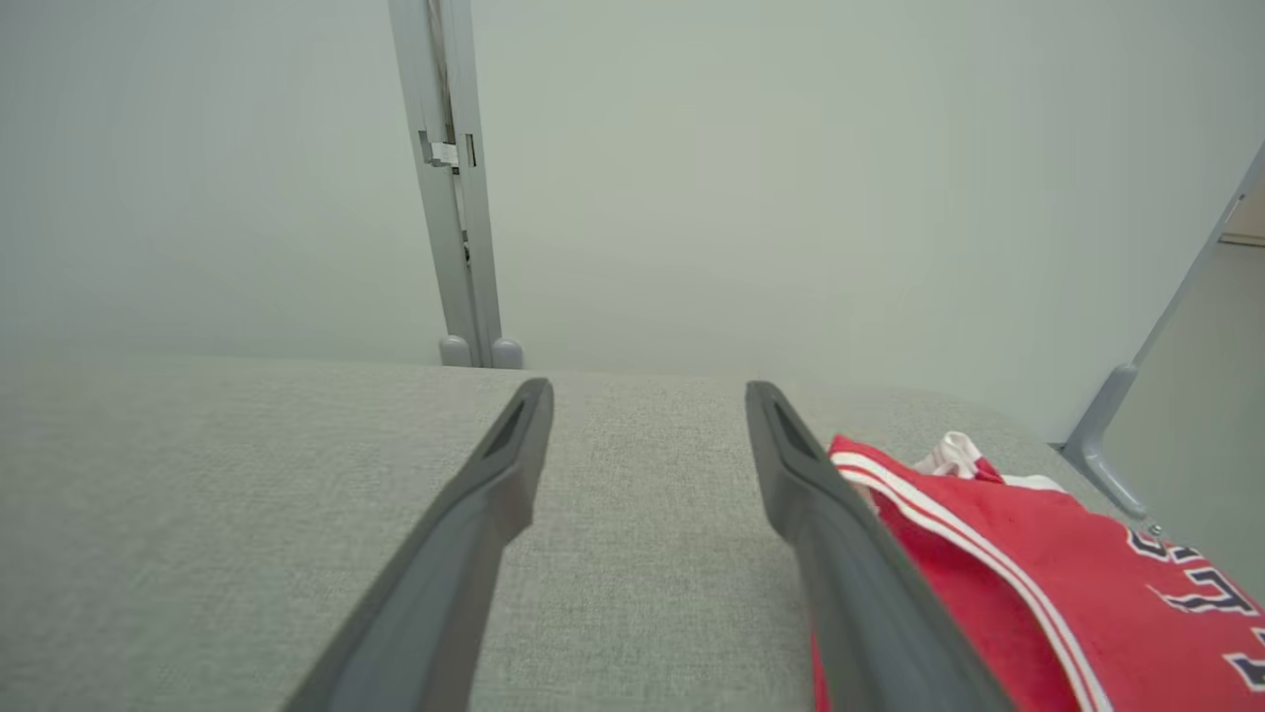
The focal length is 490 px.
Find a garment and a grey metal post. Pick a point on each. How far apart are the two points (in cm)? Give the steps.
Garment: at (1028, 584), depth: about 16.2 cm
Grey metal post: at (450, 188), depth: about 58.9 cm
Difference across the image: about 44.9 cm
Depth difference = 58.9 - 16.2 = 42.7 cm
Distance = sqrt(difference across the image^2 + depth difference^2) = sqrt(44.9^2 + 42.7^2) = 62.0 cm
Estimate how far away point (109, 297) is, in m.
0.644
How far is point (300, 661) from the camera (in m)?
0.186
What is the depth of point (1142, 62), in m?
0.524
